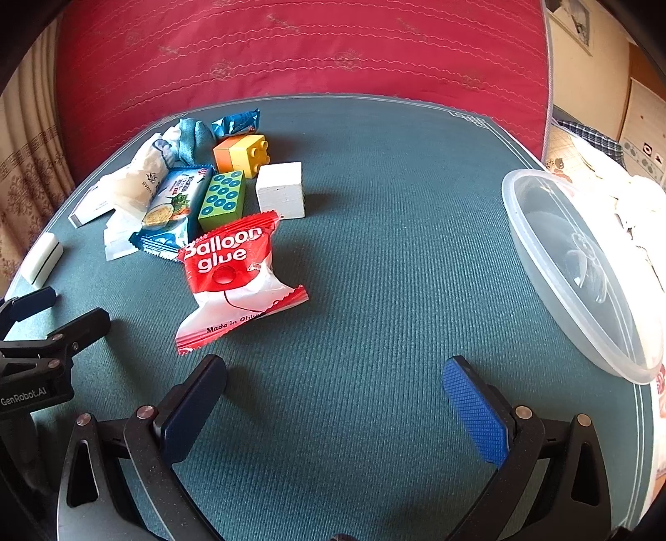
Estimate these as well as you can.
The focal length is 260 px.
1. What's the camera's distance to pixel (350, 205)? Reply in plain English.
The camera is 18.3 cm from pixel (350, 205).
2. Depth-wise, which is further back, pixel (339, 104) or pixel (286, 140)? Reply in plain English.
My answer is pixel (339, 104).
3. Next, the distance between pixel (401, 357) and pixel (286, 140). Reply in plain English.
Estimated: 26.5 cm.
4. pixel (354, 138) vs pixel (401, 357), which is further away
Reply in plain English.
Pixel (354, 138) is the farther one.
